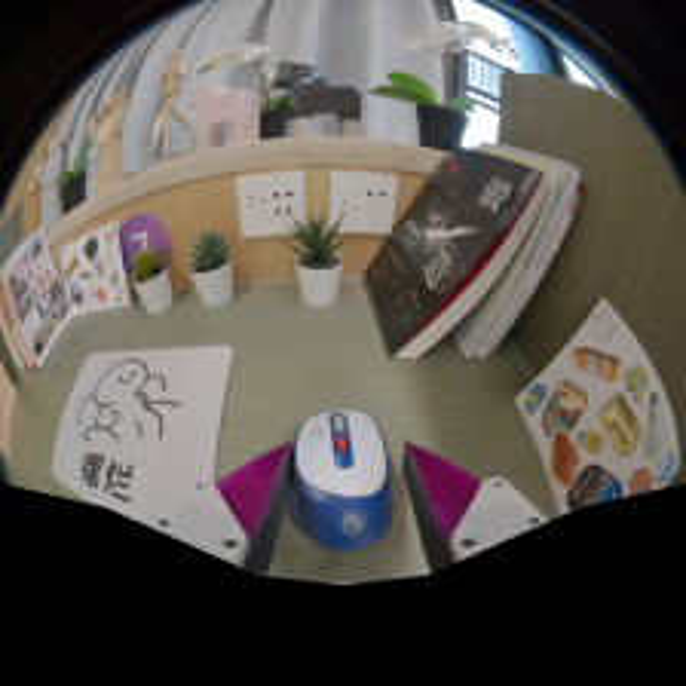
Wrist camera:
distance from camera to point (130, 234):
28.5 cm
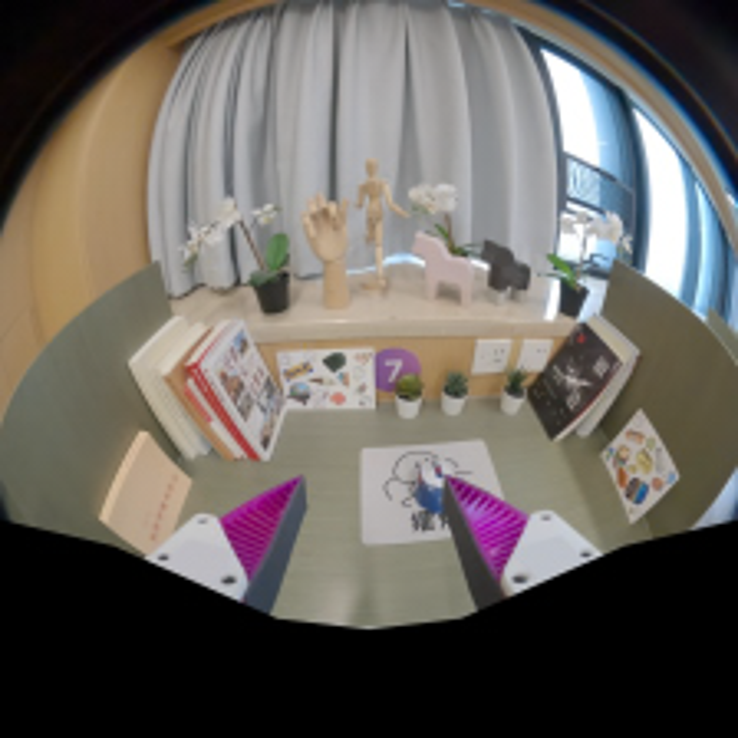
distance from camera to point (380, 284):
62.9 cm
